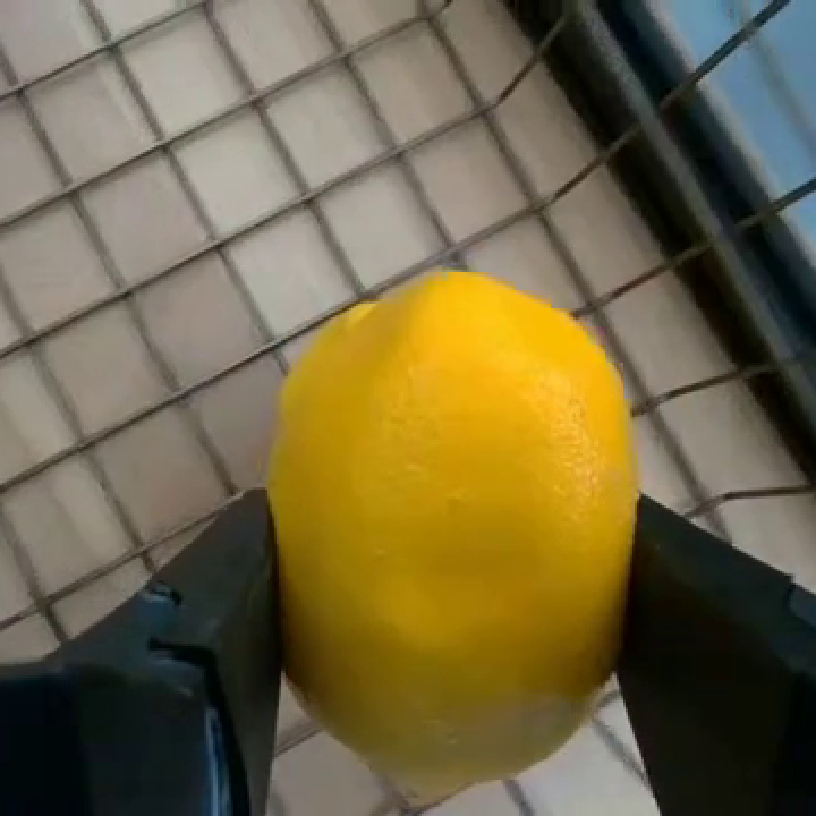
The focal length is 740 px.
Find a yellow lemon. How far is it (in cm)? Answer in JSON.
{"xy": [452, 472], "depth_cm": 8.5}
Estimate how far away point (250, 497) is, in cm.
10.3
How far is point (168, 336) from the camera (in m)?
0.184
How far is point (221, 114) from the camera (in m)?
0.187
